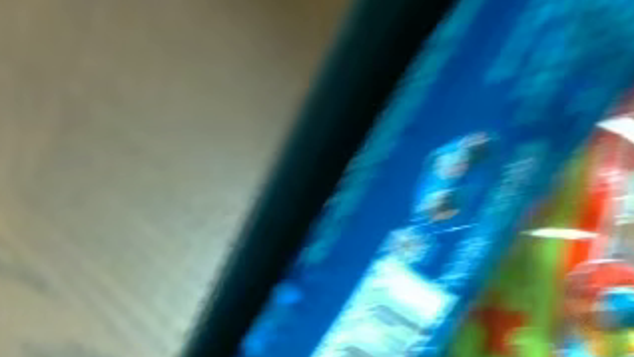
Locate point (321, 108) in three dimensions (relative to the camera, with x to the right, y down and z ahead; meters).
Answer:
(0.001, -0.015, 0.138)

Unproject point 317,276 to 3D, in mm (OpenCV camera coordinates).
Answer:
(0, 24, 156)

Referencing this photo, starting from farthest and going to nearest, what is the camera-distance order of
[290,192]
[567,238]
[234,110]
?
[234,110] > [567,238] > [290,192]

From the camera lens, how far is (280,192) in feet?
0.470

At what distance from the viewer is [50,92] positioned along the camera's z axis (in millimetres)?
260

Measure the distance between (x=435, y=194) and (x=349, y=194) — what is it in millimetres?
20

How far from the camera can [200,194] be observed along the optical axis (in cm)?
23.7

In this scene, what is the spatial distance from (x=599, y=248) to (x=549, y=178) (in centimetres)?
2.6

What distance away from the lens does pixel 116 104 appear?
0.814ft

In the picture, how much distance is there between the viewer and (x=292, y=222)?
0.152 meters

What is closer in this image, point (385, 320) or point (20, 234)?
point (385, 320)

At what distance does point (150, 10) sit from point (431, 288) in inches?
5.94

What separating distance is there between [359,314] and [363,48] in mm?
64

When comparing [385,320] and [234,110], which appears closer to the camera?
[385,320]

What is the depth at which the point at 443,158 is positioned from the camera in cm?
15.0

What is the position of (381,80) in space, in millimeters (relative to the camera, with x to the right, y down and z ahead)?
(15, -22, 148)

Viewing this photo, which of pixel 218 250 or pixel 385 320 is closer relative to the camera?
pixel 385 320

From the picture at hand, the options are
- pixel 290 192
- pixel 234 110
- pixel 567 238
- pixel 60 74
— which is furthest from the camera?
pixel 60 74

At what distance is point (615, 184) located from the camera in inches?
6.33

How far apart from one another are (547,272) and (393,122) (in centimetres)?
6.0

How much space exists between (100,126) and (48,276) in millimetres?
69

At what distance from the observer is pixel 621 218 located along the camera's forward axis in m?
0.162

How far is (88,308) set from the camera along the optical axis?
0.853 feet
